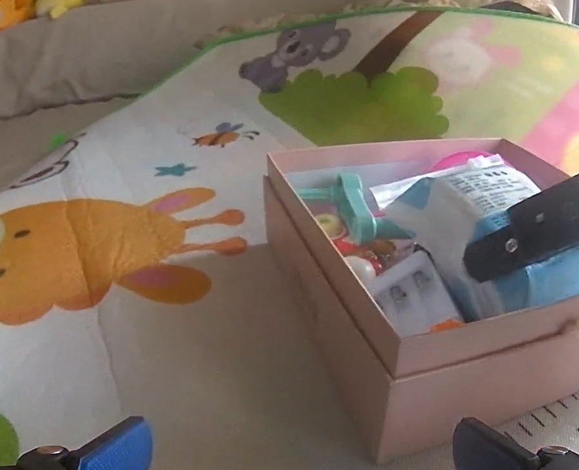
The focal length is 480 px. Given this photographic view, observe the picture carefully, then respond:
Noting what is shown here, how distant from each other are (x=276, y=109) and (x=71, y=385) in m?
0.444

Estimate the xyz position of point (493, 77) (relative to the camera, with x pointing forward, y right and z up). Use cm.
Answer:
(45.0, 20.8, 17.0)

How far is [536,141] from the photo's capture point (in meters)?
0.399

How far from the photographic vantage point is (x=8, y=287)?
0.294 m

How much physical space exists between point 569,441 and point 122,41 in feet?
4.049

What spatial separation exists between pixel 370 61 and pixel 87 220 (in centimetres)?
35.9

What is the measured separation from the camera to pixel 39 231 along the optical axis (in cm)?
36.5

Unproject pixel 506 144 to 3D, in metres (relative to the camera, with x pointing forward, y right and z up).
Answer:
(0.342, 0.166, 0.075)

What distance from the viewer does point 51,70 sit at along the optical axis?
3.789ft

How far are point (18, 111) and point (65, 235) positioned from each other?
1.111 meters

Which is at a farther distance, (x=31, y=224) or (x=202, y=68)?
(x=202, y=68)

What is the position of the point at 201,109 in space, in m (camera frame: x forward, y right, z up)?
(0.640, -0.121, 0.175)

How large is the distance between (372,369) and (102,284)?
0.657ft

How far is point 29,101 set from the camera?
1.194 m

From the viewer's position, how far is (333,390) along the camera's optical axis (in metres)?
0.215

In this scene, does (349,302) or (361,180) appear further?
(361,180)

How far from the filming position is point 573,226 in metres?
0.143

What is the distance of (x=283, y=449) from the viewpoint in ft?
0.614

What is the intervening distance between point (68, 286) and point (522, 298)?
26.9 centimetres

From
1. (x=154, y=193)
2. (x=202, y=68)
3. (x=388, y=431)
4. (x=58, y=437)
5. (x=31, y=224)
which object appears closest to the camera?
(x=388, y=431)

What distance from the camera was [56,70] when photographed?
1154mm

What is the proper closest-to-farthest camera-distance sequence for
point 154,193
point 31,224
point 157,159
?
point 31,224, point 154,193, point 157,159
